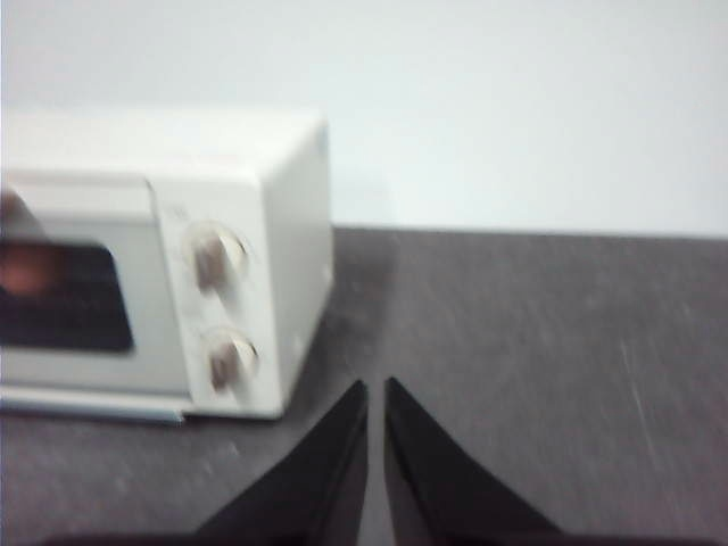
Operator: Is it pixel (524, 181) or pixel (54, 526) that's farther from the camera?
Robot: That would be pixel (524, 181).
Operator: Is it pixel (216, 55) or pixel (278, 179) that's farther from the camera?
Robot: That would be pixel (216, 55).
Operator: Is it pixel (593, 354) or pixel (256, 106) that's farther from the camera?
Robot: That would be pixel (256, 106).
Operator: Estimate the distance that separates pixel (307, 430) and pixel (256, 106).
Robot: Roughly 47.4 cm in a straight line.
